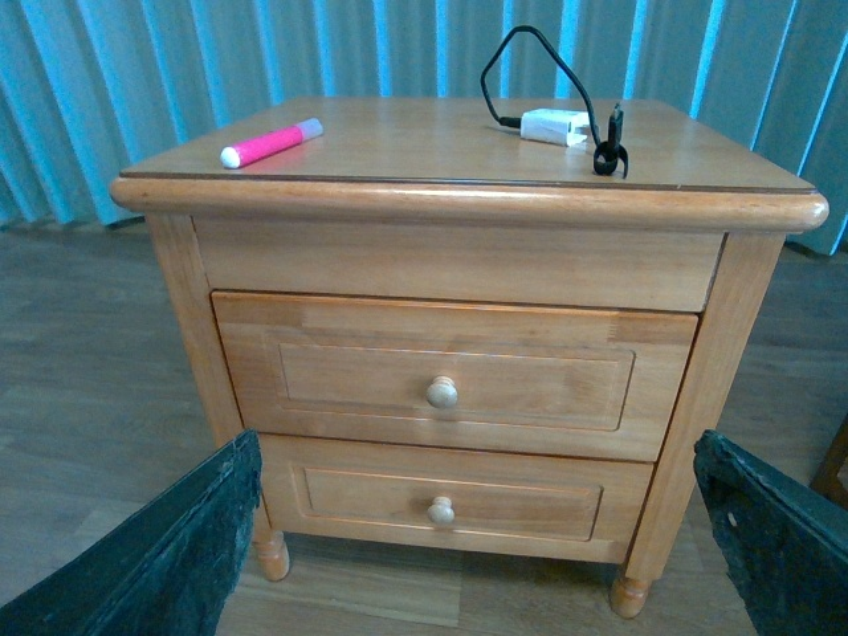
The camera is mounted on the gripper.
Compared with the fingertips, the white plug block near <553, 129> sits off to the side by 9.6 cm to the right.
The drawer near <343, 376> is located 34.8 cm from the end effector's fingertips.
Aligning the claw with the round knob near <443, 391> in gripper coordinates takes 0.5 cm to the right and 18.2 cm down.
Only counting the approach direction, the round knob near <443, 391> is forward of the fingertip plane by 25.6 cm.
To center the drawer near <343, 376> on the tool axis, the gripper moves 7.6 cm to the left and 18.8 cm down.
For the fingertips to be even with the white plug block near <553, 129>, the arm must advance 37.9 cm.
